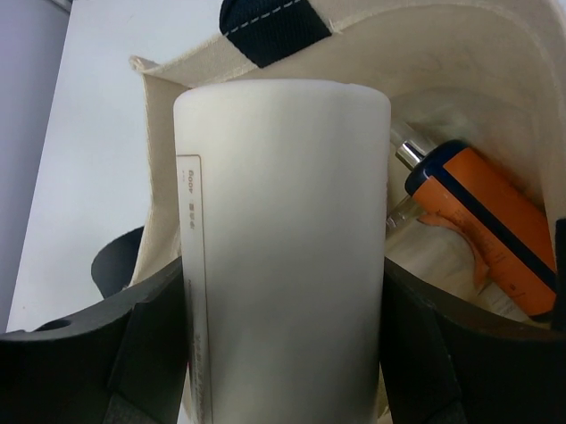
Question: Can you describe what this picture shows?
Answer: A black gripper is around a white container above a cream fabric bin that has an orange bottle and other items inside.

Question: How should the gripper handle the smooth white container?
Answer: Grip both sides firmly but gently.

Question: Estimate the camera's range to the spot at <84, 321>. Answer in centimetres. Format: JSON
Answer: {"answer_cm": 8}

Question: How far is the cream-white bottle located at <284, 203> away from the spot at <210, 55> (centimetres)? Format: JSON
Answer: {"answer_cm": 12}

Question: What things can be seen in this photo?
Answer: A white rounded container, a cream fabric bin with dark handles, an orange bottle with a silver top, and black gripper fingers.

